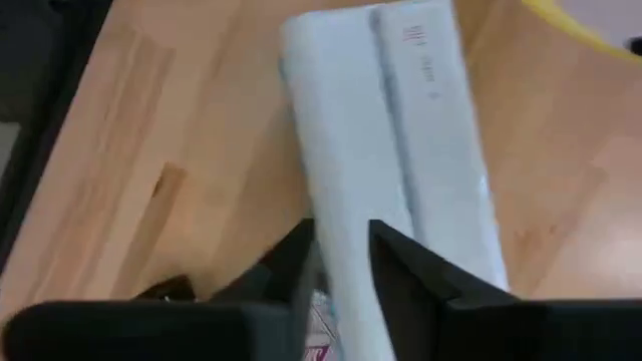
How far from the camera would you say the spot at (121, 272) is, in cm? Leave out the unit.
19.7
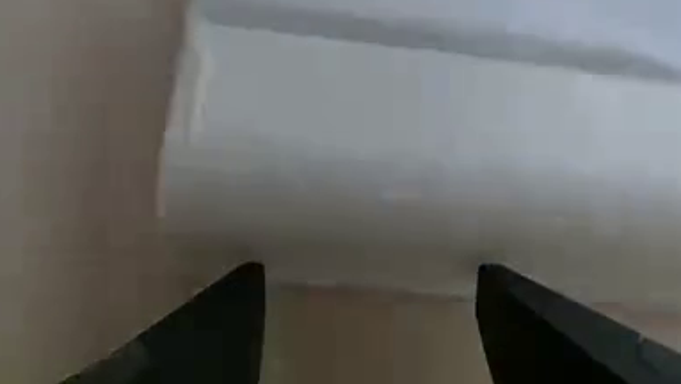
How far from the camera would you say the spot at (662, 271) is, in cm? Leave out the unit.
13.8
